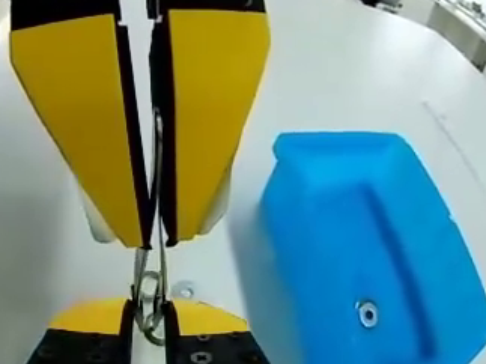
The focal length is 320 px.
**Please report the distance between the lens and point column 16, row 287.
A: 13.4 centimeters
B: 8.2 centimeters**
A

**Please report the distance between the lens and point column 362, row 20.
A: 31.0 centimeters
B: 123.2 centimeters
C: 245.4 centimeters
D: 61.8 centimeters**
D

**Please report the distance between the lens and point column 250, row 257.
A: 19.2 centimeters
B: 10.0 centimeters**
A

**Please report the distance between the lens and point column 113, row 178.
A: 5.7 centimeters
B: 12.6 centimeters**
A

